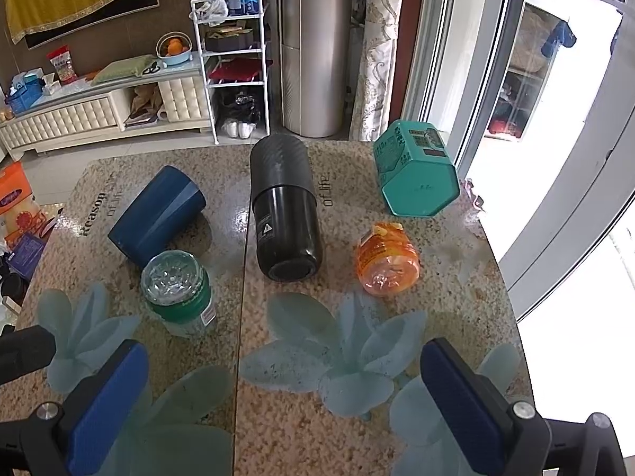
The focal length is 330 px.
Operator: Verify: width of the black flask at pixel (282,178) > 20 centimeters? Answer in JSON.
Robot: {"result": false}
Operator: Could you check which is nearer to the camera, the black flask at pixel (282,178) or the orange bottle at pixel (387,259)? Answer in JSON.
Robot: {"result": "orange bottle"}
Operator: Please tell me the depth of the blue cup as seen from the camera. Give it in cm. Answer in JSON.
Robot: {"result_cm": 36.2}
